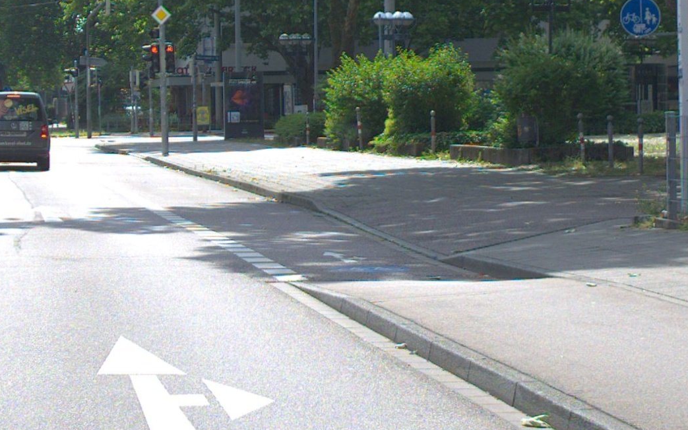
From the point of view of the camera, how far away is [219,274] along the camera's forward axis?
1952cm

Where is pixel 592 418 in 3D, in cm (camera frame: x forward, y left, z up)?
(1020, -111, -90)

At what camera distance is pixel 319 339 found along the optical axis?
14.4m

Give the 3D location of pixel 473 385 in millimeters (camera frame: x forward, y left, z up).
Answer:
(12276, -701, -915)

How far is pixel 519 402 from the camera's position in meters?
11.5

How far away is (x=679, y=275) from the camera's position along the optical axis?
1687 cm

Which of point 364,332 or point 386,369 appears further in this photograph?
point 364,332

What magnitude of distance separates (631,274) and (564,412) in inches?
260

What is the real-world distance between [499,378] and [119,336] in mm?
3342

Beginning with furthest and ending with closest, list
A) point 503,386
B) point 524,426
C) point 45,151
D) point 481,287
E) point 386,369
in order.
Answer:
1. point 45,151
2. point 481,287
3. point 386,369
4. point 503,386
5. point 524,426

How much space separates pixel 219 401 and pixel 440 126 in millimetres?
41410

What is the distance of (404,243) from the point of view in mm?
23756

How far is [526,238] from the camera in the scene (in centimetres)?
2306

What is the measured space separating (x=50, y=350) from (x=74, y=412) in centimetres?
266

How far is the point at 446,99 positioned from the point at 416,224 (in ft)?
85.7

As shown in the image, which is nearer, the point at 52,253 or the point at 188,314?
the point at 188,314

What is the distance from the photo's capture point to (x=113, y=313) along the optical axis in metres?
15.9

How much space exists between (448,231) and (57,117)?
29037 mm

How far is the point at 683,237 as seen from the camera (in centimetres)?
2009

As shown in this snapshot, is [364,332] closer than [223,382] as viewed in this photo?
No

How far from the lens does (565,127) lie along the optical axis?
1688 inches

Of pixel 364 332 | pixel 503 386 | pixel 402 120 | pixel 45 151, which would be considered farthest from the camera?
pixel 402 120

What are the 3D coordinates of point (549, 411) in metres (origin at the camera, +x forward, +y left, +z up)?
(10.96, -0.99, -0.94)
